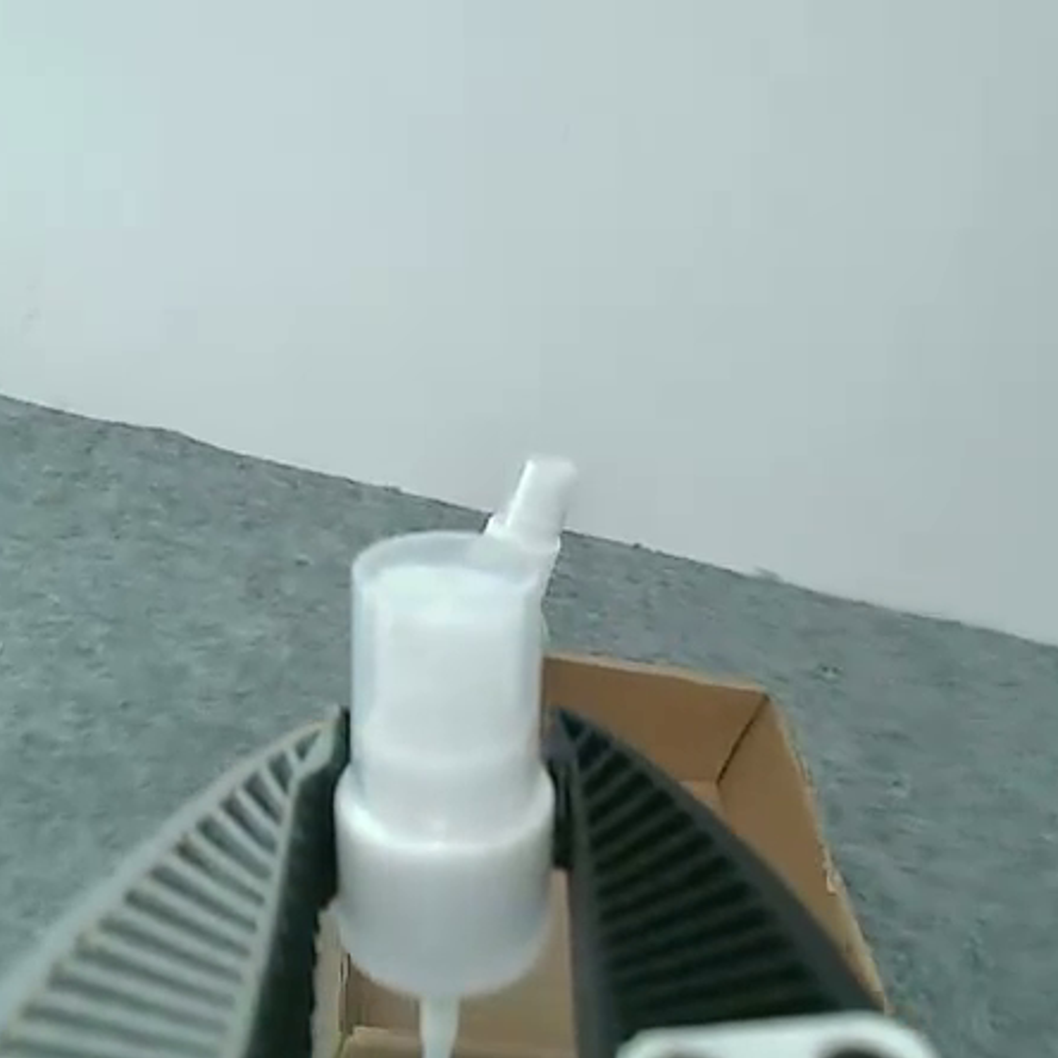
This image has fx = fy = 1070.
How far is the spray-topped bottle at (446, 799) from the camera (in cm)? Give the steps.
True span ≈ 2.3 cm
Edges: (337, 794), (551, 805)
Span in pixels = √((551 - 337)² + (805 - 794)²) = 214 px
Depth = focal length × true span / span in pixels = 1070 × 2.3 / 214 = 11.5 cm
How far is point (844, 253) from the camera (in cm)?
45.4
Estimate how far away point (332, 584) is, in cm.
45.9
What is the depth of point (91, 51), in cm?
40.8
